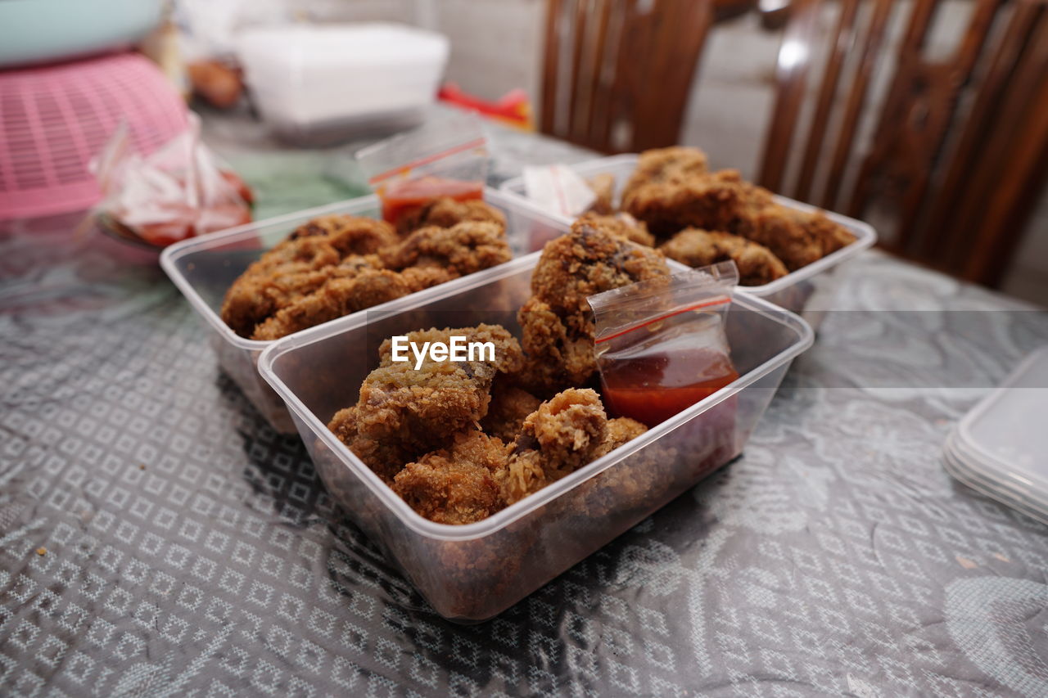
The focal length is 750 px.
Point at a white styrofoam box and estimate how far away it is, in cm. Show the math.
Pixel: (341, 74)
Opposite edges: (246, 78), (442, 71)
Size in pixels = √((442 − 246)² + (78 − 71)²) = 196 px
Actual size ≈ 15.7 cm
Depth = focal length × actual size / size in pixels = 750 × 15.7 / 196 = 60.1 cm
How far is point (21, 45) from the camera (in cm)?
44.5
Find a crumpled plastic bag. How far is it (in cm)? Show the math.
Pixel: (167, 189)
Opposite edges: (97, 180), (250, 199)
Size in pixels = √((250 − 97)² + (199 − 180)²) = 154 px
Actual size ≈ 8.5 cm
Depth = focal length × actual size / size in pixels = 750 × 8.5 / 154 = 41.4 cm
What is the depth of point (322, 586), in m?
0.253
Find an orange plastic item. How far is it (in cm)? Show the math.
Pixel: (496, 109)
Opposite edges: (438, 92), (531, 115)
Size in pixels = √((531 − 438)² + (115 − 92)²) = 96 px
Actual size ≈ 10.3 cm
Depth = focal length × actual size / size in pixels = 750 × 10.3 / 96 = 80.5 cm
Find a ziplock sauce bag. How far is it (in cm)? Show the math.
Pixel: (666, 343)
Opposite edges: (613, 410), (729, 261)
Size in pixels = √((729 − 613)² + (410 − 261)²) = 189 px
Actual size ≈ 6.9 cm
Depth = focal length × actual size / size in pixels = 750 × 6.9 / 189 = 27.4 cm
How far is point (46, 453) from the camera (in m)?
0.302
